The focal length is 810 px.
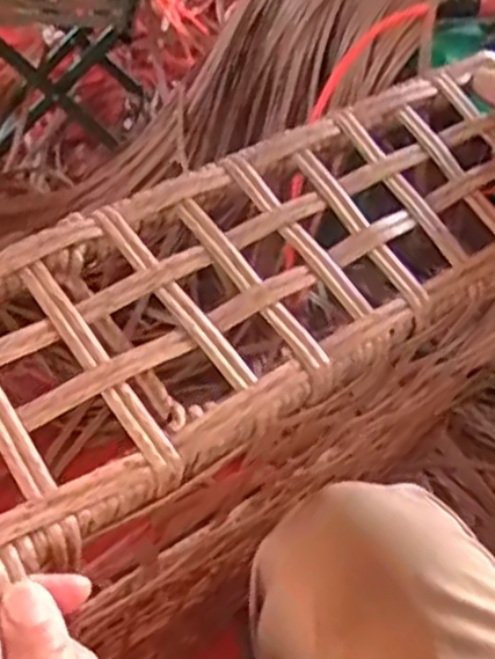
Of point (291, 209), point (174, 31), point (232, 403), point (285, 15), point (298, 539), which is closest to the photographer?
point (232, 403)

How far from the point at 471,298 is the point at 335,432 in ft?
0.321

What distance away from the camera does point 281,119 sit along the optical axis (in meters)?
1.001

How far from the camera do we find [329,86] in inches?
37.40

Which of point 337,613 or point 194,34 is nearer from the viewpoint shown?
point 337,613

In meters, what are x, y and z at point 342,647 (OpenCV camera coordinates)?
(0.052, 0.173, 0.425)

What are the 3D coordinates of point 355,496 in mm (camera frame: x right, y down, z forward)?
(63, 98, 467)

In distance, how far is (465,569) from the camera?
42.9cm

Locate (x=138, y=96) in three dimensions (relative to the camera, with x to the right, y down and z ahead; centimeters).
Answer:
(-20.8, -44.0, 160.0)

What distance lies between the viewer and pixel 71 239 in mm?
372

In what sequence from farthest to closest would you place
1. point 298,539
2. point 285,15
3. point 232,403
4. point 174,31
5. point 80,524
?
point 174,31 → point 285,15 → point 298,539 → point 232,403 → point 80,524

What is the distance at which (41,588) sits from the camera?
287mm

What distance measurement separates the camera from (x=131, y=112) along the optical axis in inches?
63.19

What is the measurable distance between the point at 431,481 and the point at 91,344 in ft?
2.710

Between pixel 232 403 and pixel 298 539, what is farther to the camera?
pixel 298 539

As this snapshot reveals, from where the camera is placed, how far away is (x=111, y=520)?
1.033ft

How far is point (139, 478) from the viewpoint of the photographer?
12.41 inches

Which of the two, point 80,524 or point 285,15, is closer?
point 80,524

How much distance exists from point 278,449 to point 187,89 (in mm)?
790

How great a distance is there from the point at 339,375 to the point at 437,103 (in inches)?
8.15

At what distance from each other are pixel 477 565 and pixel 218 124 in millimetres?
764

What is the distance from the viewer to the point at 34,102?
139.7cm

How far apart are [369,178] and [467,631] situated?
0.237m
